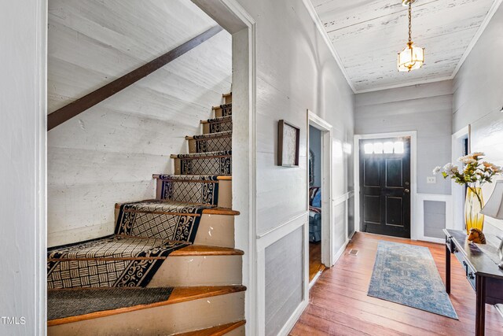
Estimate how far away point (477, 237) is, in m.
1.97
